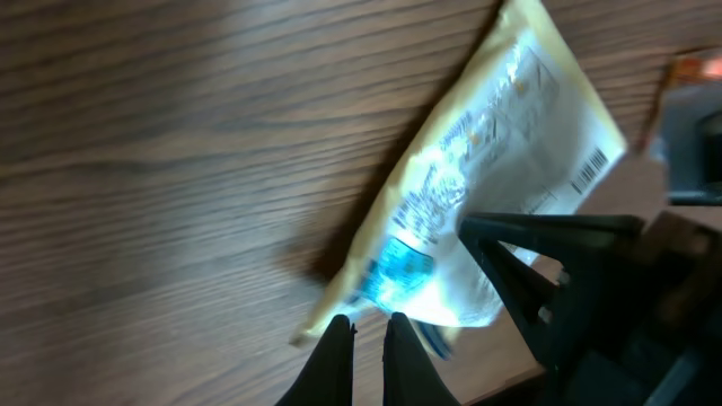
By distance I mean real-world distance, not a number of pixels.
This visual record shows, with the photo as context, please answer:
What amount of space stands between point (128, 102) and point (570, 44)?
22.9cm

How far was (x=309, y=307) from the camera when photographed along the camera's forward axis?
244 mm

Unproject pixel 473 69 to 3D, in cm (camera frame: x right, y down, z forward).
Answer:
(5.6, -6.9, 18.6)

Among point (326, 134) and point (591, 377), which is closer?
point (591, 377)

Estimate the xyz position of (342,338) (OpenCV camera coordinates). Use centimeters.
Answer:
(-0.4, 2.9, 7.8)

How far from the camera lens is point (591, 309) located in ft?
0.47

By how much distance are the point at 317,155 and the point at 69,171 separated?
10.8 centimetres

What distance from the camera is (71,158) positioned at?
0.15 m

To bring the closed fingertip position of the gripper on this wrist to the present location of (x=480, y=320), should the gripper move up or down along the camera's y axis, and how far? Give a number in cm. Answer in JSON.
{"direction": "down", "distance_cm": 4.3}

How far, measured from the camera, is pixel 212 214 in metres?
0.19

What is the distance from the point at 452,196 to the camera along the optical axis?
7.60 inches

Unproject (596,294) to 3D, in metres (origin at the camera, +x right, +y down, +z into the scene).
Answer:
(0.090, 0.035, 0.141)

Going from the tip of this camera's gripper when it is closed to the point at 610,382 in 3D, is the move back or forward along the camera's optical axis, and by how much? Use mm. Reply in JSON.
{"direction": "forward", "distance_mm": 37}

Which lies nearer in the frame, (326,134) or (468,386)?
(326,134)

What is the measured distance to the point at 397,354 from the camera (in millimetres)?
72

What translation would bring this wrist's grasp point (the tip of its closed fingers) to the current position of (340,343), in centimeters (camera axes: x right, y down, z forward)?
(-0.4, -0.5, -1.9)

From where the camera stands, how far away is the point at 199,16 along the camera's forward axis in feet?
0.47

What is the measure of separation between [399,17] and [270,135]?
0.08 m

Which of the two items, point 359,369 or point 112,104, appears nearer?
point 112,104

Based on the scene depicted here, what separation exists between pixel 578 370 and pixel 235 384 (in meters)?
0.22

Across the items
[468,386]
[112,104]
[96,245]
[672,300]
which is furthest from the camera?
[468,386]

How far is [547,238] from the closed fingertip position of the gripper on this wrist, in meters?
0.10

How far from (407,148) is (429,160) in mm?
14

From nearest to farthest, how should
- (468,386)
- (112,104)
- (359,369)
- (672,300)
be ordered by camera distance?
(672,300) < (112,104) < (359,369) < (468,386)

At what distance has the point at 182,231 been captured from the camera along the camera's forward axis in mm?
185

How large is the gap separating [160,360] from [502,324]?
0.925 ft

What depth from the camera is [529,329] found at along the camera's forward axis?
168mm
